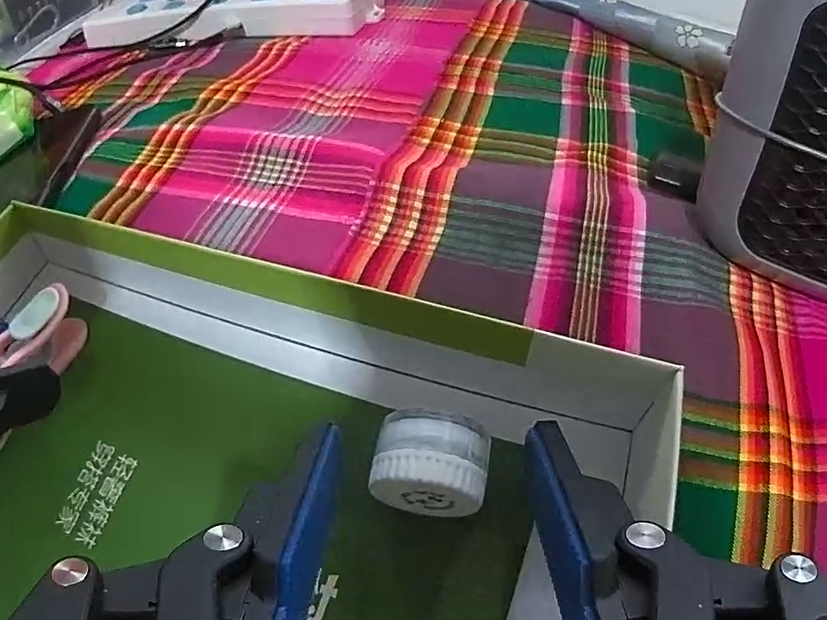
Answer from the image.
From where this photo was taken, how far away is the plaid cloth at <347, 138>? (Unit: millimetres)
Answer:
roughly 230 millimetres
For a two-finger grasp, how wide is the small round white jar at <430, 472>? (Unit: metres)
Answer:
roughly 0.027 metres
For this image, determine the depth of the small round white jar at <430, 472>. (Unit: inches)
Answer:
roughly 4.4 inches
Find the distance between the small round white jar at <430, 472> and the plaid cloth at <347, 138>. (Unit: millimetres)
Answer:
roughly 165 millimetres
